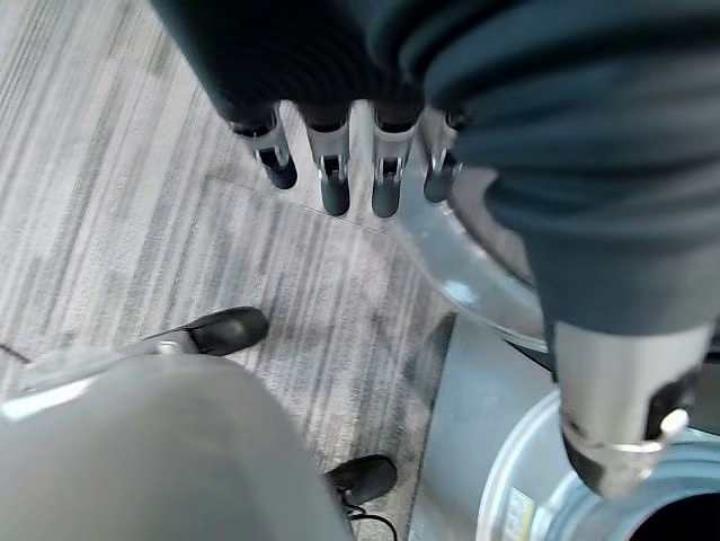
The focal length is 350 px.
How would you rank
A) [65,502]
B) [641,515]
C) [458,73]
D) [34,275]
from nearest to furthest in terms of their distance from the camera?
[458,73], [65,502], [641,515], [34,275]

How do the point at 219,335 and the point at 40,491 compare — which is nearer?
the point at 40,491

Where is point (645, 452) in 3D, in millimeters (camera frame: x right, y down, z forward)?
(63, 40, 74)

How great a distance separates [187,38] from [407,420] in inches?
25.22

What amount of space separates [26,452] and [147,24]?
691 millimetres

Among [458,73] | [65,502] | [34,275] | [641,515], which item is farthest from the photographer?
[34,275]

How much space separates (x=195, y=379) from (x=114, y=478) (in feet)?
0.197

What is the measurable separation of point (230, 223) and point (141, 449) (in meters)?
0.471

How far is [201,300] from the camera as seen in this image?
56.7cm

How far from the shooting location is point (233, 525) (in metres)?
0.152

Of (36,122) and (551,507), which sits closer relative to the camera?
(551,507)

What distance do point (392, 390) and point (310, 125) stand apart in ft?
1.828

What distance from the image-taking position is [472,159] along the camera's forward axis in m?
0.067

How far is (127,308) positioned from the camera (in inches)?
21.45

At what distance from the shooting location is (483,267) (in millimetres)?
270

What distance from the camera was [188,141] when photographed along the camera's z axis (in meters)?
0.598

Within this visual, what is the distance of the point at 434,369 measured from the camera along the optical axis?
0.638 meters

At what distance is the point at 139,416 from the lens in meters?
0.179

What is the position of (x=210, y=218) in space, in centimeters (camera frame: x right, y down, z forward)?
(-24.4, -8.4, 58.8)

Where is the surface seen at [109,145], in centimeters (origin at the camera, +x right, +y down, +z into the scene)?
(-38.9, -19.3, 57.2)

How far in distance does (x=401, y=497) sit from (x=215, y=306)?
1.486ft

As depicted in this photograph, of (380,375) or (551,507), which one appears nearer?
(551,507)

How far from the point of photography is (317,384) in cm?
58.9
